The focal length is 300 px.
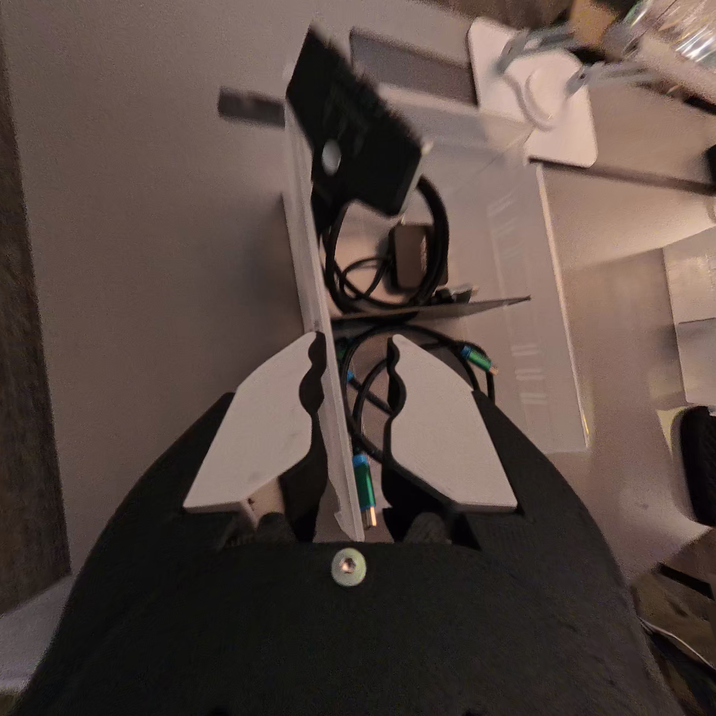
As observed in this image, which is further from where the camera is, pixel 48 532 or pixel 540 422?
pixel 48 532

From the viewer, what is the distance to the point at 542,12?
1594mm

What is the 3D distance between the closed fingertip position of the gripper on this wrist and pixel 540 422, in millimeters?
227

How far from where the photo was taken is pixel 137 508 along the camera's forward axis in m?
0.061

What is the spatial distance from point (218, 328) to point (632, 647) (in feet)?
0.862

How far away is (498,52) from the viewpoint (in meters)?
0.389

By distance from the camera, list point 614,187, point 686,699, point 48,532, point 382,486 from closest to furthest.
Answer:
1. point 382,486
2. point 686,699
3. point 614,187
4. point 48,532

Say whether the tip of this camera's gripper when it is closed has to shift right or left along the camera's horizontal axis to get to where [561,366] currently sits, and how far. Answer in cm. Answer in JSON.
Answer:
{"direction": "right", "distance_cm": 17.6}

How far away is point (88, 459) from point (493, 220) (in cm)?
38.9

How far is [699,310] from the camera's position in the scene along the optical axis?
1.556ft

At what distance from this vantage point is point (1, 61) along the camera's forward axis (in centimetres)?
21.1

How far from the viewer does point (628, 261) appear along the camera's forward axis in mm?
474

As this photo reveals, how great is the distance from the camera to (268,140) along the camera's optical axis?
10.74 inches

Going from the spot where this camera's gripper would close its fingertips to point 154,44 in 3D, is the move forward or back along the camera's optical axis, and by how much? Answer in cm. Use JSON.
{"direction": "forward", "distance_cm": 9.8}

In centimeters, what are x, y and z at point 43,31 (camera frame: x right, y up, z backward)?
(-22.6, 23.5, -21.6)

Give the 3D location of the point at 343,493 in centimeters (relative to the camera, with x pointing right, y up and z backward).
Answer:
(-0.9, -8.7, -19.2)

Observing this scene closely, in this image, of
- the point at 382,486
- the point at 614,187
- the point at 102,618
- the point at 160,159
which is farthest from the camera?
the point at 614,187

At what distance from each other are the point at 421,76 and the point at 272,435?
44.5 centimetres

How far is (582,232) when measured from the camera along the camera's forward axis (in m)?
0.436

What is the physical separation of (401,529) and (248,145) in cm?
37.5

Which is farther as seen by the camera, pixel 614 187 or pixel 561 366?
pixel 614 187

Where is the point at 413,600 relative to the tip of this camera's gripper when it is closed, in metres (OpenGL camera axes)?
(0.009, -0.045, 0.099)

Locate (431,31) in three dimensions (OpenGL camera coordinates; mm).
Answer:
(87, 386, -356)

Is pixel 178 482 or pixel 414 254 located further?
pixel 414 254

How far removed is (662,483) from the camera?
1.503 feet

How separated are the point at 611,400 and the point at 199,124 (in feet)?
1.919

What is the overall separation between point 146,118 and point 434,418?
0.318 m
